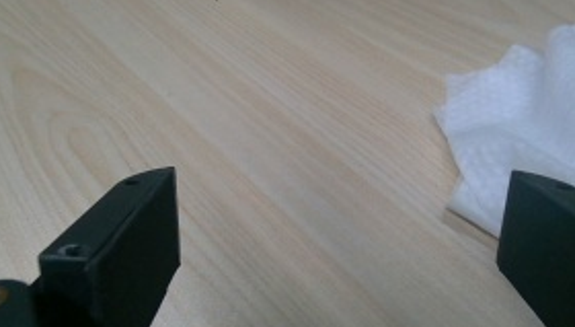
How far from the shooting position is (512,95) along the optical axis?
0.157m

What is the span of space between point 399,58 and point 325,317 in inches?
4.21

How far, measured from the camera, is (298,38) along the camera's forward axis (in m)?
0.192

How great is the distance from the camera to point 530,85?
0.157 meters

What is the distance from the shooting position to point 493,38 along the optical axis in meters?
0.181

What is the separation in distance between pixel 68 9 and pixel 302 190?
0.158m

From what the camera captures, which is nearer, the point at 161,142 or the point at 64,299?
the point at 64,299

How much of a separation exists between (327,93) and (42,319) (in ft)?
0.430

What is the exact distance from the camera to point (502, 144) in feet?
0.443

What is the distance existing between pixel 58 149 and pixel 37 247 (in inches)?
1.61

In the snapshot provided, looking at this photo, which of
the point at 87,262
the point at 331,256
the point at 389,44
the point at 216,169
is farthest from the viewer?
the point at 389,44

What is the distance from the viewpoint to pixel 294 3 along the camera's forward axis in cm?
20.6

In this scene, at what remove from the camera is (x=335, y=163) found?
0.155 m

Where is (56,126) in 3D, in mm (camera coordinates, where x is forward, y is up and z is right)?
(178, 15, -92)

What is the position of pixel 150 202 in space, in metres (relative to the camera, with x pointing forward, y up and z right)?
(0.081, -0.007, -0.025)

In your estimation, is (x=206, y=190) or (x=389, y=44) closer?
(x=206, y=190)

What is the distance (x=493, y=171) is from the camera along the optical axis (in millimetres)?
134

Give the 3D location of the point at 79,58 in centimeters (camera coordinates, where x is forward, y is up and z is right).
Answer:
(20.0, 4.7, -9.3)

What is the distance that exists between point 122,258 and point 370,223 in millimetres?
89

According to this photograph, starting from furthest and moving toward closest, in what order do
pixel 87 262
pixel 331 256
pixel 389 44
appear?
pixel 389 44 → pixel 331 256 → pixel 87 262

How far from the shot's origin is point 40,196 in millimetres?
160

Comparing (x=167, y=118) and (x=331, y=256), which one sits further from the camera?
(x=167, y=118)

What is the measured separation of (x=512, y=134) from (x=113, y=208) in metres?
0.122
